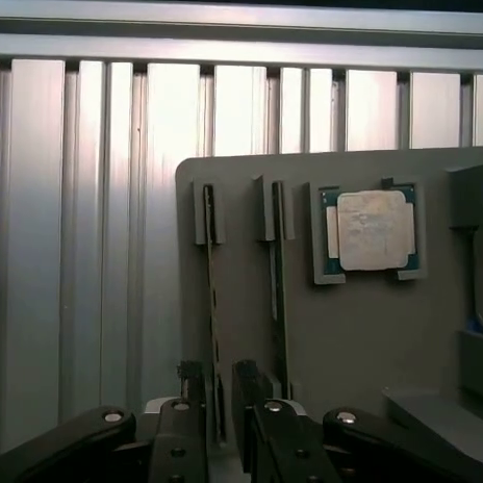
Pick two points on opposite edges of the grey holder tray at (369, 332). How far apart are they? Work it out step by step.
Physical size ≈ 16.9 cm
Opposite edges: (182, 291), (469, 280)
Apparent size = sqrt((469 - 182)^2 + (291 - 280)^2) = 287 px
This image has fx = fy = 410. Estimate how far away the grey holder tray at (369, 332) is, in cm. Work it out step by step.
Depth = focal length * physical size / apparent size = 410 * 16.9 / 287 = 24.1 cm
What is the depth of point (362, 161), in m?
0.239
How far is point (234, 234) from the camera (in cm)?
23.5
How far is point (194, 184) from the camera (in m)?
0.218
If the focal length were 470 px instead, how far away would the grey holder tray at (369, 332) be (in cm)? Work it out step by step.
Depth = focal length * physical size / apparent size = 470 * 16.9 / 287 = 27.7 cm
